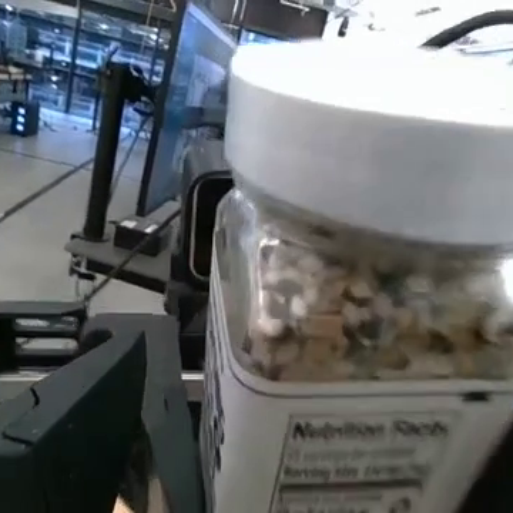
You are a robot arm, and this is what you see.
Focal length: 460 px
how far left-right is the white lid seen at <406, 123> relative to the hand Approximately 1.0 cm right.
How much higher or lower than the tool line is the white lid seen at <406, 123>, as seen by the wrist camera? Shift 5.2 cm up to line up.
